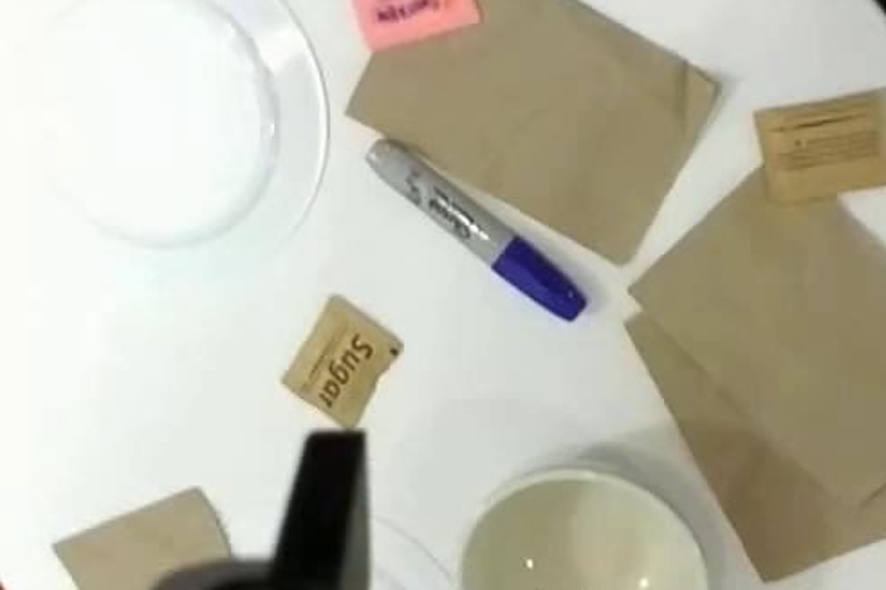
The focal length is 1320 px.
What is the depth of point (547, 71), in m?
0.656
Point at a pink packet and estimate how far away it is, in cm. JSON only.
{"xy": [417, 4], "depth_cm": 65.7}
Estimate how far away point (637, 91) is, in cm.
65.0
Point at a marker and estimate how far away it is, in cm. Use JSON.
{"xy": [498, 248], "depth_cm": 67.4}
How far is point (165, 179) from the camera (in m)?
0.712
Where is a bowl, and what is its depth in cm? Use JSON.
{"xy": [585, 581], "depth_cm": 73.4}
